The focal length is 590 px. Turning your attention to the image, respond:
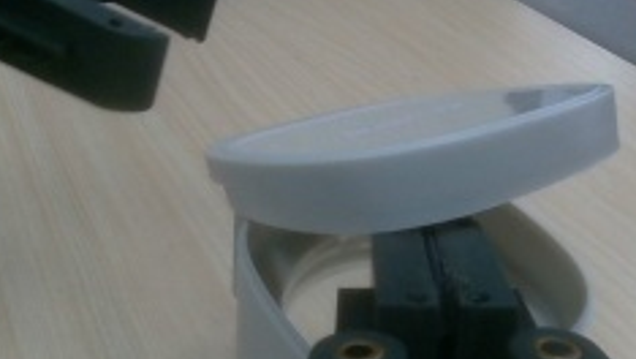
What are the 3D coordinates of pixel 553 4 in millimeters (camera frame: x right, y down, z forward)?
(900, -669, 2225)

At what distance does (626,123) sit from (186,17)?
332 mm

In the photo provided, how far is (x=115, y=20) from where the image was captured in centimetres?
14.2

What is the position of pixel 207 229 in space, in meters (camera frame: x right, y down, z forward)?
(-0.052, 0.024, 0.285)

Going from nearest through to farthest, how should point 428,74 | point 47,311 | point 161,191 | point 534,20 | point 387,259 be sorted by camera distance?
point 387,259, point 47,311, point 161,191, point 428,74, point 534,20

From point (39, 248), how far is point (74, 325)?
0.161 feet

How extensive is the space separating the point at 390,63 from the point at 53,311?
0.288 metres

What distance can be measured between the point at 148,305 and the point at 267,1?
32.7 cm

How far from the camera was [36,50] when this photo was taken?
14.0 centimetres

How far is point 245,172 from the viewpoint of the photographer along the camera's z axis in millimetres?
107

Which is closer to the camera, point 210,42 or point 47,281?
point 47,281

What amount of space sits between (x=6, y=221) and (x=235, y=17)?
256 millimetres

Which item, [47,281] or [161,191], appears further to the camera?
[161,191]

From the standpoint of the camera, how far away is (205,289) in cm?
25.6

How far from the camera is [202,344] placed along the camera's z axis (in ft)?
0.766

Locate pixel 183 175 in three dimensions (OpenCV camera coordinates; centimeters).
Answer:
(-6.9, -0.2, 31.6)

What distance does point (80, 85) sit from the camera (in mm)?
145

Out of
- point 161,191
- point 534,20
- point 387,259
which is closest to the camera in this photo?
point 387,259

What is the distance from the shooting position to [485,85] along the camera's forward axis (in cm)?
42.7

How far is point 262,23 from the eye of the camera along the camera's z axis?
1.548 feet

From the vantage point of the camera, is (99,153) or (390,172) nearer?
(390,172)

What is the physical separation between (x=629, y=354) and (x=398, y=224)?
20.6 cm

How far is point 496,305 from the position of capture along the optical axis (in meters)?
0.070
